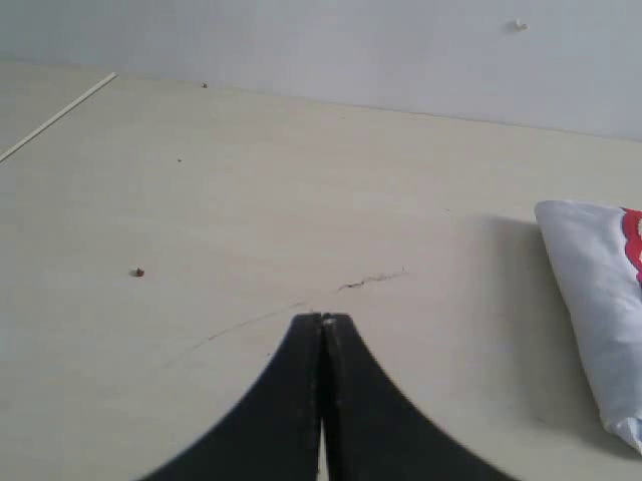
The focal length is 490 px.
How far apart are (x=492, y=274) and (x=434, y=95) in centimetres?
32.2

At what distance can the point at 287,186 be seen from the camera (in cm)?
49.6

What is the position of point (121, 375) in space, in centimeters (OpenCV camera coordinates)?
(-12.1, 9.6, 30.6)

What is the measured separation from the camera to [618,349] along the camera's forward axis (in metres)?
0.299

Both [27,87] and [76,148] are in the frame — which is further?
[27,87]

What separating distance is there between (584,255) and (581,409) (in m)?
0.116

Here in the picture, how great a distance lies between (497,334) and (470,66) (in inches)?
15.31

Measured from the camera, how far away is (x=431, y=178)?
53.0 cm

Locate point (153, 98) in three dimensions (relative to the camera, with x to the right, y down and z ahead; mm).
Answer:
(-214, -156, 643)

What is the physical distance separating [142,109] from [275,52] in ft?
0.599

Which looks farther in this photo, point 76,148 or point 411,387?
point 76,148

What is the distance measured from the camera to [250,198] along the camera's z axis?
473 mm

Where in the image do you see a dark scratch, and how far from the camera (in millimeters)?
(371, 280), 390 millimeters

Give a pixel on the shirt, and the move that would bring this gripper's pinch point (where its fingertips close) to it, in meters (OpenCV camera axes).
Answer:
[597,291], offset (0.188, 0.018, 0.221)

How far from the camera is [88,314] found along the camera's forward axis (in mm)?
343

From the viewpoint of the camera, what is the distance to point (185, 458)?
6.3 centimetres

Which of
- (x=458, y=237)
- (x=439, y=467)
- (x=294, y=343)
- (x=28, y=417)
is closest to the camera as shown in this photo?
(x=439, y=467)

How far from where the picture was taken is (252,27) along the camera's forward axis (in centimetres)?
62.6

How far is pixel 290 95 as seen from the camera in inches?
26.70
